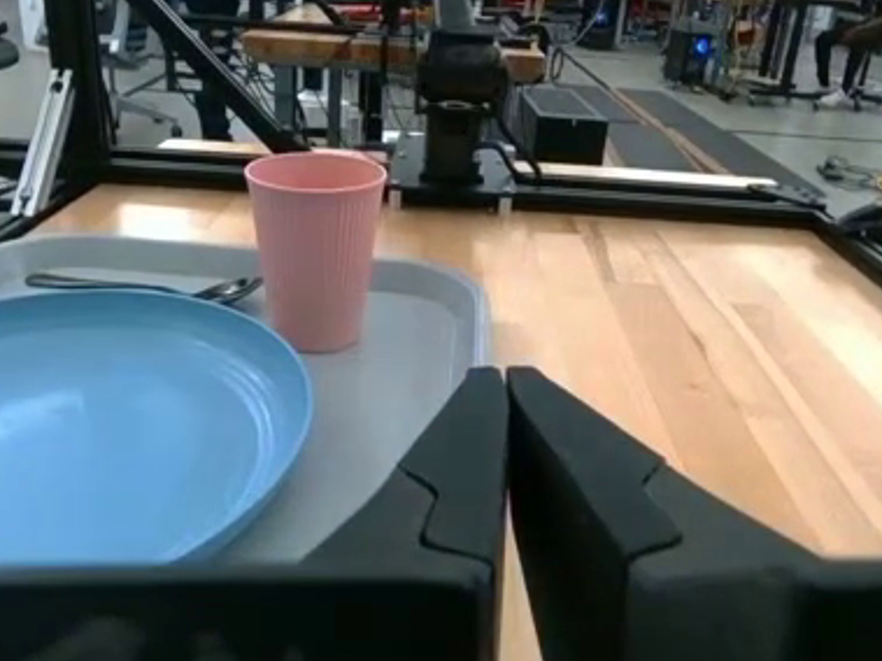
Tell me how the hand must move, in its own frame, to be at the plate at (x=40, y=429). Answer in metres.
Left: 0.209 metres / down: 0.144 metres / forward: 0.215 metres.
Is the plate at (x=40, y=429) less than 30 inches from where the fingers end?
Yes.
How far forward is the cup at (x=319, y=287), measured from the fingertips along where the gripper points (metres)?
0.311 metres.
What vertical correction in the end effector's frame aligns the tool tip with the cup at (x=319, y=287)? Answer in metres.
Down: 0.107 metres.
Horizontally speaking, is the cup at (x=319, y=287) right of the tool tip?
No.
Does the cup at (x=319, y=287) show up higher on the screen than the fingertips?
Yes.
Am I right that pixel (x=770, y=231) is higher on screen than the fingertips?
Yes.
